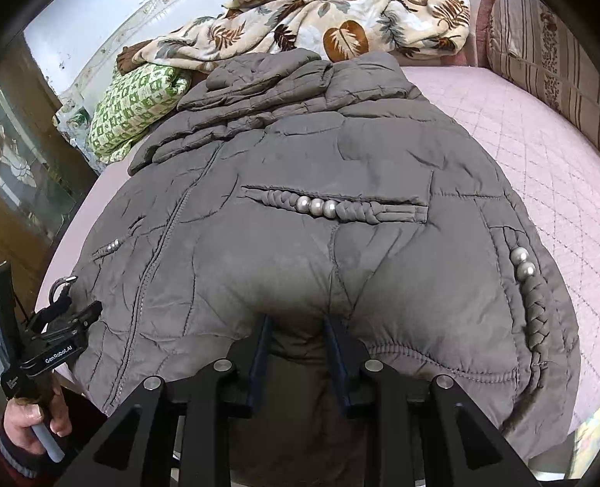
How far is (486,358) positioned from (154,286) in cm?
19.9

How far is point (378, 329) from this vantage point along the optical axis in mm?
97

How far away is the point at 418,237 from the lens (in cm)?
11.1

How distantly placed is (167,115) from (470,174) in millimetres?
821

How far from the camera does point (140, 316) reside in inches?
5.27

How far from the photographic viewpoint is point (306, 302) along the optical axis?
11.3 centimetres

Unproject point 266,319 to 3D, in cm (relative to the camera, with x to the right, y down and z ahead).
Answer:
(-1.5, 3.5, 10.6)

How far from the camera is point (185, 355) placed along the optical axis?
0.108 meters

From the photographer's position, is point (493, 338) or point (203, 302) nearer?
point (493, 338)

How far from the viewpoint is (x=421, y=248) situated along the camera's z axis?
0.350 ft

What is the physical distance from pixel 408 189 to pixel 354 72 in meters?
0.245

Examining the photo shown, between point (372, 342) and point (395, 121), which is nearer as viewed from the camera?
point (372, 342)

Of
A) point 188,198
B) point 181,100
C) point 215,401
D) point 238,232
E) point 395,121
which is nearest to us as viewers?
point 215,401

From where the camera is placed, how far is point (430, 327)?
0.279 feet

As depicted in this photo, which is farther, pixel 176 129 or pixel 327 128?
pixel 176 129

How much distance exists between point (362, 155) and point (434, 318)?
0.125m

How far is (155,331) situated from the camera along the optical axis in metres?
0.122

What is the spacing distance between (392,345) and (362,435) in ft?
0.138

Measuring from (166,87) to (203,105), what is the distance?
32.5 centimetres

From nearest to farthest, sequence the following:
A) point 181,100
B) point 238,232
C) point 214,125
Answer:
point 238,232
point 214,125
point 181,100

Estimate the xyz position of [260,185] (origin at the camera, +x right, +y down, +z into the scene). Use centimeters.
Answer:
(-3.0, -4.4, 17.5)

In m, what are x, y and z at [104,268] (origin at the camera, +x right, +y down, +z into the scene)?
(-0.209, 0.023, 0.191)

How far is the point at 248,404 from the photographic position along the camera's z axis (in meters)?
0.060
